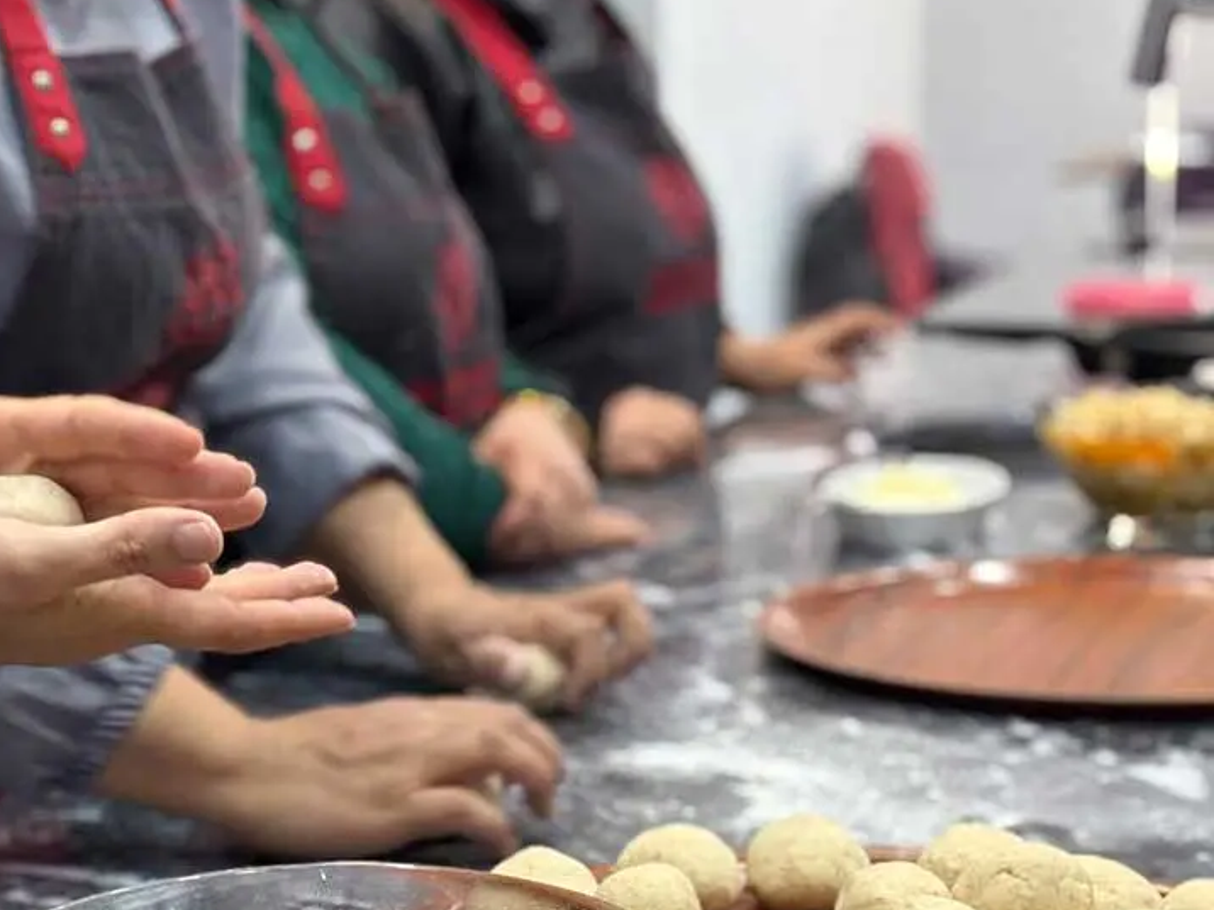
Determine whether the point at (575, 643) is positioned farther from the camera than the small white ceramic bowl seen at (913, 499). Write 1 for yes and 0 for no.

0

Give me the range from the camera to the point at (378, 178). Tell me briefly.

About 2.33 metres.

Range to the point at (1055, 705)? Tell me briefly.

That's 1.78 metres.

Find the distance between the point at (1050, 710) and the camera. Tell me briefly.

It's about 1.78 metres away.

